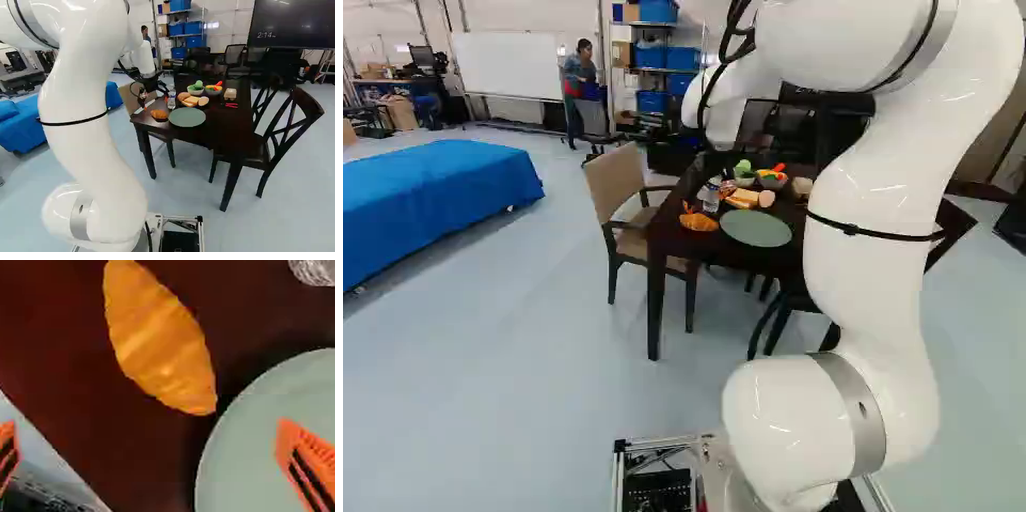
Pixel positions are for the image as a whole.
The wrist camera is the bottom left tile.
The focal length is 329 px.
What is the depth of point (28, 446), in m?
1.05
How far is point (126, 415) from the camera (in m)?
0.29
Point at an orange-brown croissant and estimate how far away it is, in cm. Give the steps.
Pixel: (159, 337)
Edge pixels: (114, 350), (197, 323)
Span in the image = sqrt((197 - 114)**2 + (350 - 323)**2) = 87 px
True span ~ 6.6 cm
Depth = focal length * true span / span in the image = 329 * 6.6 / 87 = 25.0 cm
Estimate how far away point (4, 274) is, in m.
0.26
